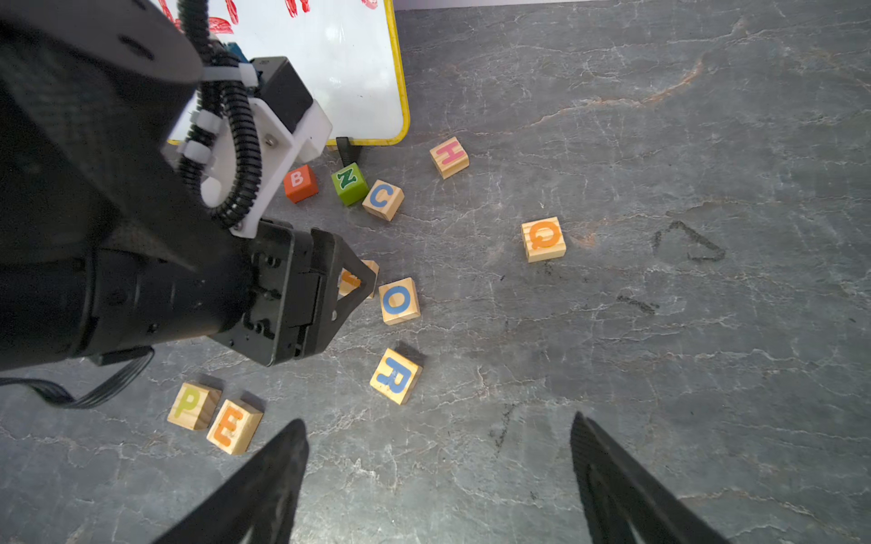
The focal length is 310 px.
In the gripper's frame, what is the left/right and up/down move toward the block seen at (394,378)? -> Left: 3.4 centimetres / down: 8.9 centimetres
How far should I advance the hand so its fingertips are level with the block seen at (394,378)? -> 11.1 centimetres
